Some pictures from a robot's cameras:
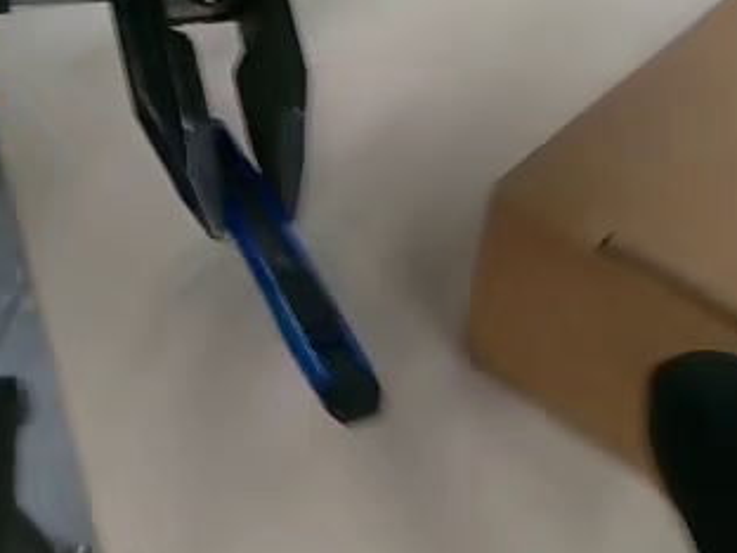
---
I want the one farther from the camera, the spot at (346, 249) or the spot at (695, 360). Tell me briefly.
The spot at (346, 249), by depth.

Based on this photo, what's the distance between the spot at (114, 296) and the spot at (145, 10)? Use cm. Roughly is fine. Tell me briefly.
It comes to 10 cm.

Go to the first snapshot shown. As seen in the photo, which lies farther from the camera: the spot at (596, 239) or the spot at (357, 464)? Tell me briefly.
The spot at (357, 464) is more distant.

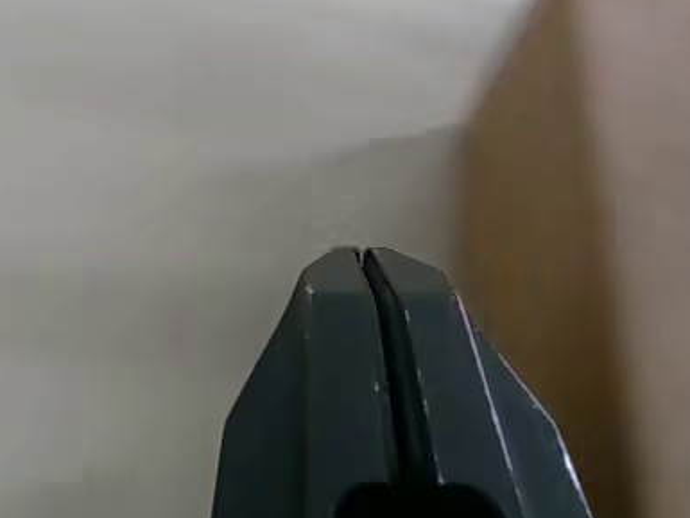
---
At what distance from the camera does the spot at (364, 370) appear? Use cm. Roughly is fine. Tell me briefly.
6 cm from the camera.

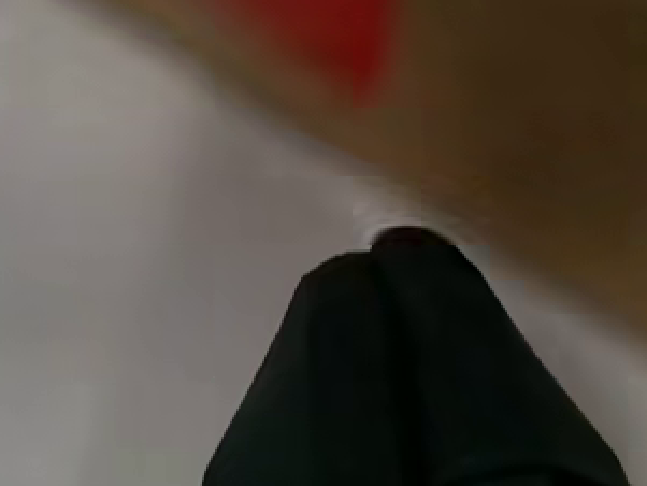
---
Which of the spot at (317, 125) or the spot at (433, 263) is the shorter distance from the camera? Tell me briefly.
The spot at (433, 263) is closer to the camera.

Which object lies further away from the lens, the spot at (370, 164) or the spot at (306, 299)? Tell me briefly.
The spot at (370, 164) lies farther out.

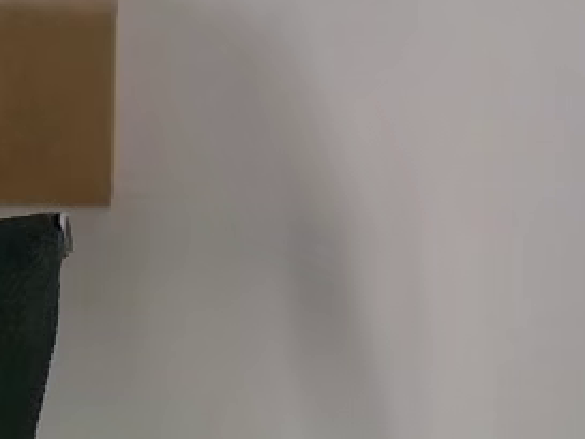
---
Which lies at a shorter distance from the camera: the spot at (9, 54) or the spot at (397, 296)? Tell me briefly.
The spot at (9, 54) is nearer the lens.

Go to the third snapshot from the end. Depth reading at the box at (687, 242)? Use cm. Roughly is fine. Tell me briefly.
Estimated at 11 cm.

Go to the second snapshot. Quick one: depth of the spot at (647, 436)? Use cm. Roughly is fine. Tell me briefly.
9 cm.

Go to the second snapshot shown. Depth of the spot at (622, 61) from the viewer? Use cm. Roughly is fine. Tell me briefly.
About 13 cm.

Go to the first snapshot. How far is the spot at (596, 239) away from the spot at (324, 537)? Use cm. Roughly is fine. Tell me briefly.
It's about 10 cm.

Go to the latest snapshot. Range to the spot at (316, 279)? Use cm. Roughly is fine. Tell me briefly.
Roughly 23 cm from the viewpoint.

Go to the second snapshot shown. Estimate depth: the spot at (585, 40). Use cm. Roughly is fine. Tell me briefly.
Its depth is about 13 cm.

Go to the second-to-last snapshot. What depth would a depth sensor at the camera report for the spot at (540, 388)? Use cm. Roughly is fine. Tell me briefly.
About 7 cm from the camera.

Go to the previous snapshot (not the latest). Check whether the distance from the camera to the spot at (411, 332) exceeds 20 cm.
nope

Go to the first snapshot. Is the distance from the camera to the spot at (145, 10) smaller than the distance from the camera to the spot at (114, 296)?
yep

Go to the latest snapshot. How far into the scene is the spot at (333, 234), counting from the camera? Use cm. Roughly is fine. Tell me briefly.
That's 24 cm.

